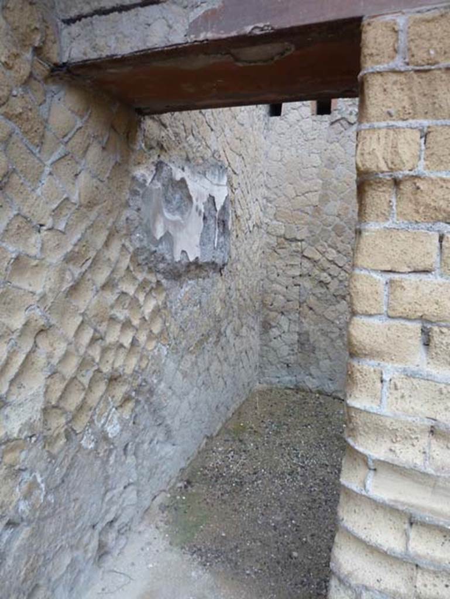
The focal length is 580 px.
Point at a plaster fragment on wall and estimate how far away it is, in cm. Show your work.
Location: (182, 214)
Edges: (172, 165), (193, 262)
Apparent size = sqrt((193 - 172)^2 + (262 - 165)^2) = 99 px
True size ≈ 50.0 cm
Depth = focal length * true size / apparent size = 580 * 50.0 / 99 = 292.9 cm
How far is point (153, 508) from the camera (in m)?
2.979
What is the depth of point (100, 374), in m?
2.484
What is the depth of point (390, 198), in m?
1.798
